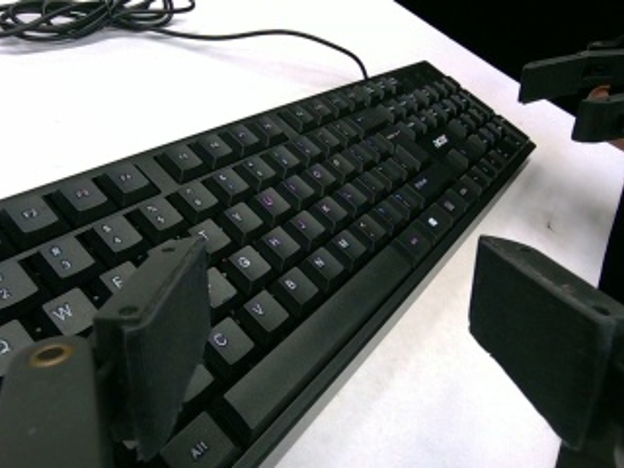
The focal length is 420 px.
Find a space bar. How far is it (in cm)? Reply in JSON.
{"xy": [258, 396], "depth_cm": 13.9}
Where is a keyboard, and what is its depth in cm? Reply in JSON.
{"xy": [330, 190], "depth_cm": 22.2}
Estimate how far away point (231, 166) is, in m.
0.203
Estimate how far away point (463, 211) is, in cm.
25.2
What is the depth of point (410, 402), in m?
0.179
